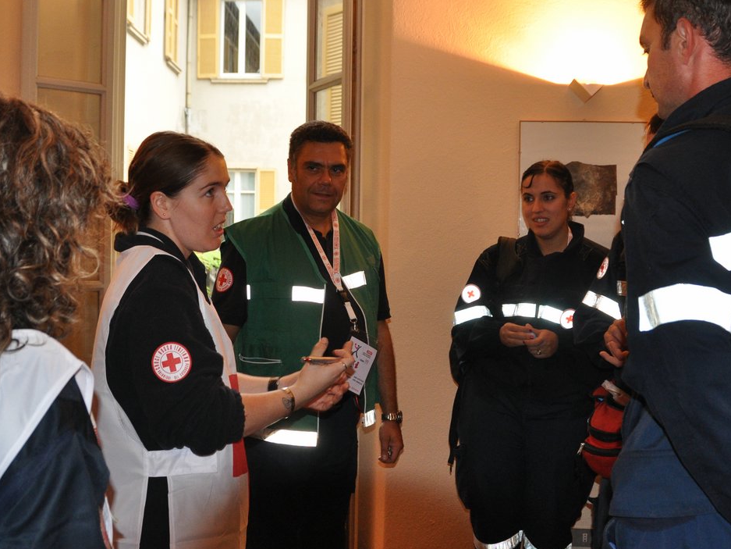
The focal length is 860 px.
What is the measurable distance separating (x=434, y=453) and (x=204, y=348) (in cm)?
251

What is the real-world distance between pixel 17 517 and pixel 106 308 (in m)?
0.81

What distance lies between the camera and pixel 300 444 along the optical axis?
2929 mm

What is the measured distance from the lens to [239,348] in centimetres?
306

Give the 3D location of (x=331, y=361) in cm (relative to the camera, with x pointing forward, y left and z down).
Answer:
(205, 8, 21)

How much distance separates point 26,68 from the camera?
4.26 m

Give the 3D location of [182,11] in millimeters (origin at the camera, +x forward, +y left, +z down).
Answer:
(19686, 4205, -6030)

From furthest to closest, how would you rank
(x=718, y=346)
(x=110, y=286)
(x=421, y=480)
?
(x=421, y=480) → (x=110, y=286) → (x=718, y=346)

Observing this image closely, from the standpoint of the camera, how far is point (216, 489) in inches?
69.0

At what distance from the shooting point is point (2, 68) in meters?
4.26

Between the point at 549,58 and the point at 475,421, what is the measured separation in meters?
1.81

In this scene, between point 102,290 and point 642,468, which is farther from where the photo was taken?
point 102,290

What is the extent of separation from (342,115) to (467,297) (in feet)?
4.10

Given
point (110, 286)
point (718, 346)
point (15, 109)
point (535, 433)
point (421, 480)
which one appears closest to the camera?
point (15, 109)

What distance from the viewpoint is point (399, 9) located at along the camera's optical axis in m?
3.95

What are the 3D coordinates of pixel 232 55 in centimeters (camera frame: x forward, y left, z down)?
(2036, 316, -520)

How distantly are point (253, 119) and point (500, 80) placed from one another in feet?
53.1

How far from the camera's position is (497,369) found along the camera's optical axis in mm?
3192

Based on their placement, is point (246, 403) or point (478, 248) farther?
point (478, 248)

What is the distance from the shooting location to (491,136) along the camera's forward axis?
13.1 ft

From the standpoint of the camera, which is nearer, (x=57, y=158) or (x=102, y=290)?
(x=57, y=158)

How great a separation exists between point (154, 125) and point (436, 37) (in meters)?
13.7

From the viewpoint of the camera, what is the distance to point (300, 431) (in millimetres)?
2937
